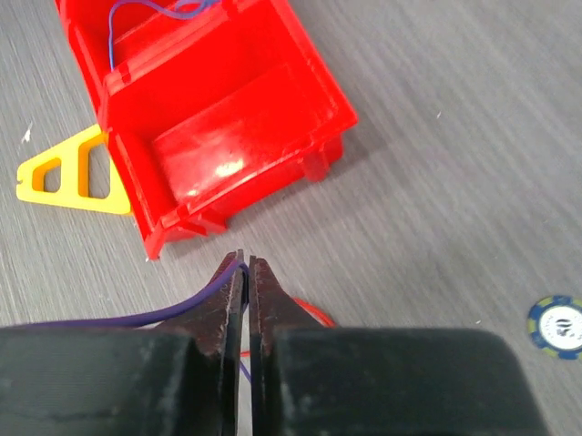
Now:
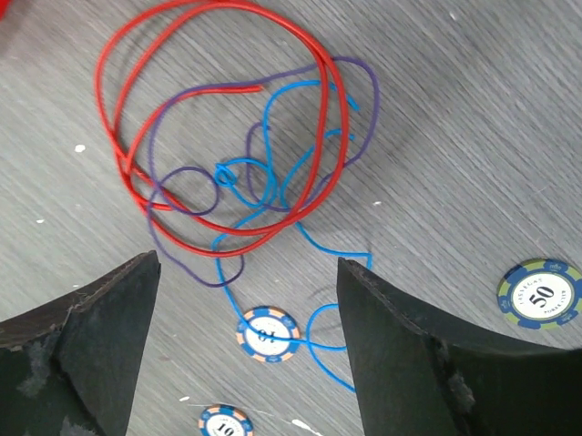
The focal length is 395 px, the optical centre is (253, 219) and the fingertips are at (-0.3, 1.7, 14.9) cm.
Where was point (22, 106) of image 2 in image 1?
[173, 292]
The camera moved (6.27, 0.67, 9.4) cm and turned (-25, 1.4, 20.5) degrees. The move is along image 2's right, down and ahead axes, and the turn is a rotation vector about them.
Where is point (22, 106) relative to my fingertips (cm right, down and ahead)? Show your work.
Match in image 1: (173, 292)
Lens distortion: small
With the camera's turn undone = (173, 292) rotated by (25, -1.4, -20.5) degrees = (163, 146)
Shift in x = 163 - 22 = 141 px
Pixels from centre = 163 - 253 = -90 px
Depth = (focal length * move right - pixels from centre * move ahead) / shift = (395 * 6.27 - (-90) * 9.4) / 141 = (2476.65 - (-846)) / 141 = 3322.65 / 141 = 23.6 cm
Right of the camera ~ -14.0 cm
Down from the camera ~ -6.8 cm
Offset = (right, down, depth) - fingertips = (-14.0, -6.8, 23.6) - (-0.3, 1.7, 14.9) = (-13.7, -8.5, 8.7) cm
If I closed now, would that point be between the fingertips? no
